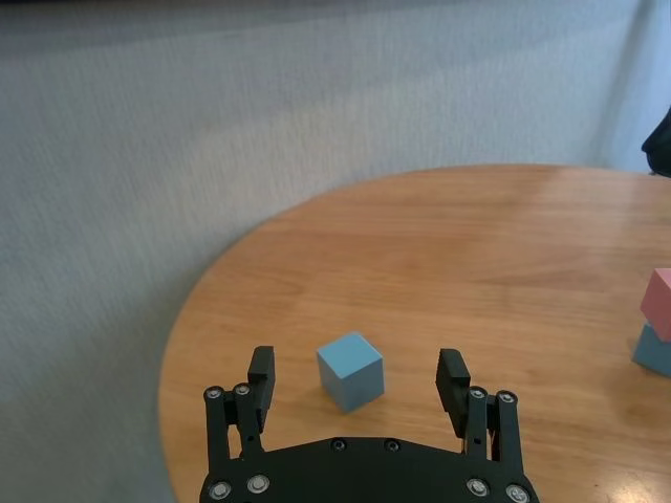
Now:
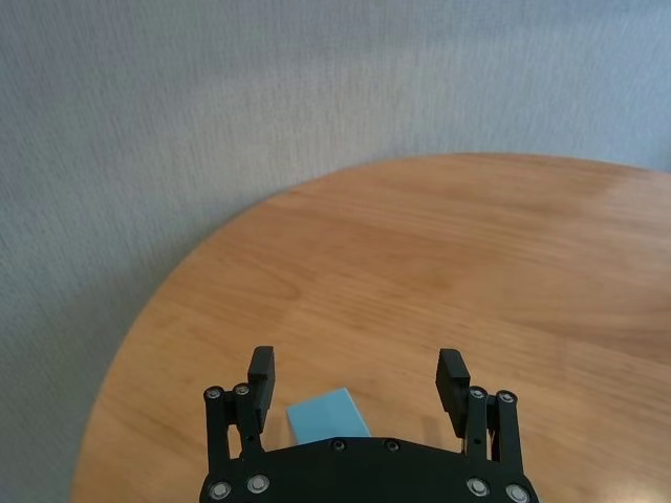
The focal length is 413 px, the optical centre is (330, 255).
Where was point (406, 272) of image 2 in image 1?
[382, 262]
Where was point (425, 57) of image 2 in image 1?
[367, 99]
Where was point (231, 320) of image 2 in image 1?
[251, 315]
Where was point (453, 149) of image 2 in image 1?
[402, 171]
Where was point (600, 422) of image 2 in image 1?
[538, 332]
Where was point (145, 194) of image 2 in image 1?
[157, 233]
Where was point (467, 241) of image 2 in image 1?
[425, 234]
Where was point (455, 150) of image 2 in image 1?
[404, 172]
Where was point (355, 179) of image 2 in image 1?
[327, 203]
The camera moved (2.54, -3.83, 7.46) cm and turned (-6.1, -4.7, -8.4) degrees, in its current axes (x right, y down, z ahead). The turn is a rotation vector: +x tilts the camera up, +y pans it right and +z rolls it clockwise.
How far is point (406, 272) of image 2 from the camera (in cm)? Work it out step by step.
In image 1: (382, 262)
Lens distortion: small
Without the rotation = (382, 262) rotated by (6.1, 4.7, 8.4) degrees = (419, 228)
Shift in y = 228 - 272 = -44 px
Pixels from centre = 228 - 255 = -27 px
Depth = (focal length × move down - pixels from centre × move ahead) / shift = (413 × (-3.83) - (-27) × 7.46) / (-44) = (-1581.79 - (-201.42)) / (-44) = -1380.37 / (-44) = 31.4 cm
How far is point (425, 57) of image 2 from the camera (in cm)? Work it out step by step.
In image 1: (367, 99)
Lens distortion: small
Without the rotation = (367, 99) rotated by (6.1, 4.7, 8.4) degrees = (431, 54)
Shift in x = 431 - 425 = 6 px, too small to triangulate
Depth by eye ≈ 46.7 cm
